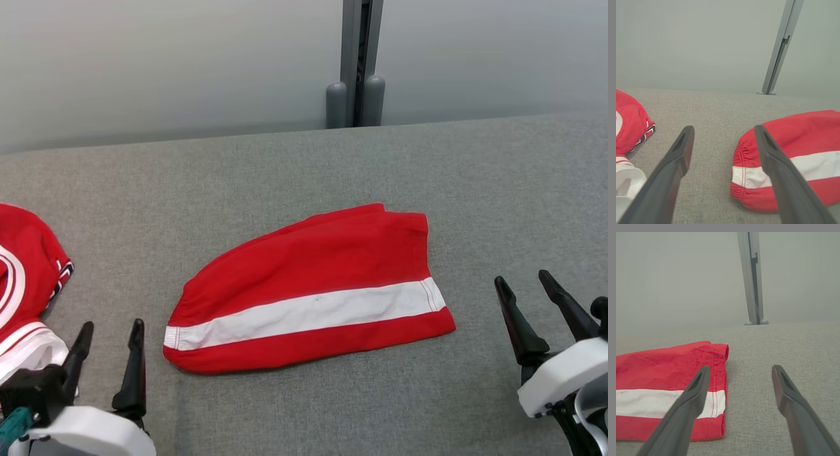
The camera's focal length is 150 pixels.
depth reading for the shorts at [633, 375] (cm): 24.0
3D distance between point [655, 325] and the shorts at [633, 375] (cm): 66.6
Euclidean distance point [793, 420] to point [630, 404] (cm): 21.1
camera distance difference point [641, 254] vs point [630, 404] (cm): 42.9
